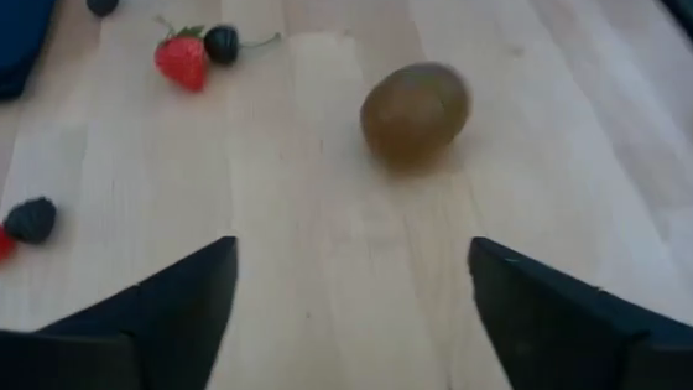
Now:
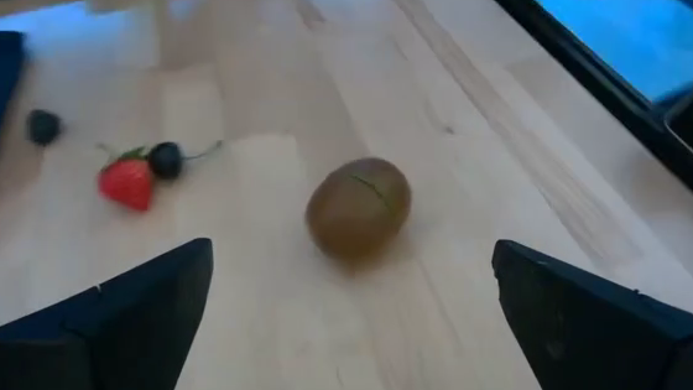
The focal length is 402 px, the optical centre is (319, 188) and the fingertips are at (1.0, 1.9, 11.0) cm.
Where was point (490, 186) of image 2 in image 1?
[550, 113]
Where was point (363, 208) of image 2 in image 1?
[422, 110]
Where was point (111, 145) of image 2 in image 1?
[170, 20]
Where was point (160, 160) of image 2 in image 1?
[218, 42]
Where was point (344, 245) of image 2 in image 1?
[397, 146]
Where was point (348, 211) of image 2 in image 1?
[406, 111]
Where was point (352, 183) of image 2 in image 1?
[414, 84]
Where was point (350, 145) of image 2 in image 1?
[411, 53]
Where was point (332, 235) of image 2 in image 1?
[386, 134]
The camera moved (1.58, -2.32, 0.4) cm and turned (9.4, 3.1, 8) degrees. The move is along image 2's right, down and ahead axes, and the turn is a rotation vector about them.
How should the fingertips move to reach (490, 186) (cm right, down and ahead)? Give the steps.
In image 1: (550, 113)
Lens distortion: small
Corrected for the turn = (550, 113) rotated by (-9.4, -3.1, -8) degrees = (510, 153)
Disparity in y = 153 - 186 = -33 px
Pixels from centre = 153 - 188 = -35 px
Depth = (focal length × move down - pixels from centre × move ahead) / disparity = (402 × (-2.32) - (-35) × 0.4) / (-33) = (-932.64 - (-14)) / (-33) = -918.64 / (-33) = 27.8 cm
Right of the camera = (x - centre x) × depth / focal length = (490 - 319) × 27.8 / 402 = 11.8 cm
Down from the camera = (y - centre y) × depth / focal length = (186 - 188) × 27.8 / 402 = -0.1 cm
Offset = (right, down, depth) - fingertips = (11.8, -0.1, 27.8) - (1.0, 1.9, 11.0) = (10.8, -2.0, 16.8) cm
Between the fingers? no
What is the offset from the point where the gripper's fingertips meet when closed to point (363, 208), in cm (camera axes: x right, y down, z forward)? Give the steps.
In image 1: (422, 110)
Lens distortion: small
Corrected for the turn = (422, 110) rotated by (-9.4, -3.1, -8) degrees = (390, 166)
Disparity in y = 166 - 208 = -42 px
Pixels from centre = 166 - 188 = -22 px
Depth = (focal length × move down - pixels from centre × move ahead) / disparity = (402 × (-2.32) - (-22) × 0.4) / (-42) = (-932.64 - (-8.8)) / (-42) = -923.84 / (-42) = 22.0 cm
Right of the camera = (x - centre x) × depth / focal length = (363 - 319) × 22.0 / 402 = 2.4 cm
Down from the camera = (y - centre y) × depth / focal length = (208 - 188) × 22.0 / 402 = 1.1 cm
Offset = (right, down, depth) - fingertips = (2.4, 1.1, 22.0) - (1.0, 1.9, 11.0) = (1.4, -0.8, 11.0) cm
Between the fingers? no
